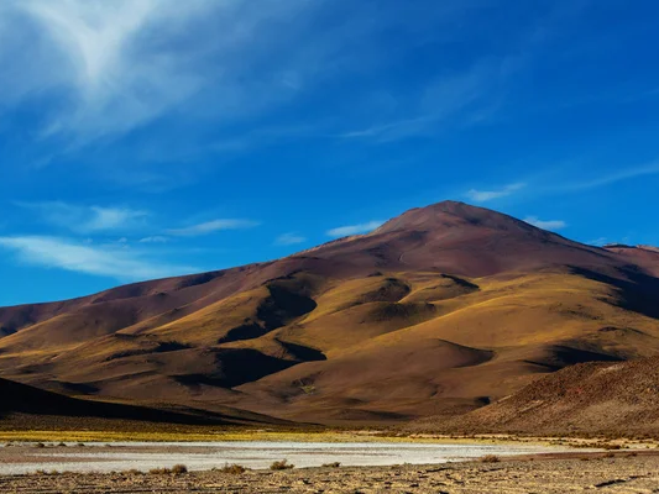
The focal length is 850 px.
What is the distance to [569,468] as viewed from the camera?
1305 inches

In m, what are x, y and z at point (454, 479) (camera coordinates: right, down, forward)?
(4.21, 7.86, 28.52)

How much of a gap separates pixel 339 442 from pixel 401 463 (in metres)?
29.1

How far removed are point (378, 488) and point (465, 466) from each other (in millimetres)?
11659

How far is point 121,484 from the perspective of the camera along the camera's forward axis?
27.4m

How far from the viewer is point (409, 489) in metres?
25.1

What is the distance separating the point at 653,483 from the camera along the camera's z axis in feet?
85.7

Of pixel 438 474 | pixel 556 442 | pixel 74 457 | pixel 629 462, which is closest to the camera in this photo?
pixel 438 474

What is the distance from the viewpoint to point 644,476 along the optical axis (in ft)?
94.5

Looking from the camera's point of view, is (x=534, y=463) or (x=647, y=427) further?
(x=647, y=427)

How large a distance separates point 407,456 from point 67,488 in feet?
84.2

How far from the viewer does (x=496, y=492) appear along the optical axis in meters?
24.1

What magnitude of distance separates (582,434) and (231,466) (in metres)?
49.2

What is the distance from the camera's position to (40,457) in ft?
142

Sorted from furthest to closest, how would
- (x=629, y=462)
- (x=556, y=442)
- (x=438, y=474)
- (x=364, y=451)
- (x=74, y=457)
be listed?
(x=556, y=442)
(x=364, y=451)
(x=74, y=457)
(x=629, y=462)
(x=438, y=474)

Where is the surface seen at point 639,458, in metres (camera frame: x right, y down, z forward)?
(14.83, 10.13, 40.24)

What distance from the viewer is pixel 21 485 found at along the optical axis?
86.6 ft

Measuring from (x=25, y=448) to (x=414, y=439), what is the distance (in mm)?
38501

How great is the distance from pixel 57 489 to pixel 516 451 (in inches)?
1354

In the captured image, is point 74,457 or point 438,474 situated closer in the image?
point 438,474

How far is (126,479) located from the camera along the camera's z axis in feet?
97.1

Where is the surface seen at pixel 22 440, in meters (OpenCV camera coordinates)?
(-22.98, 14.51, 63.99)

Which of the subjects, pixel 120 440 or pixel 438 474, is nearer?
pixel 438 474
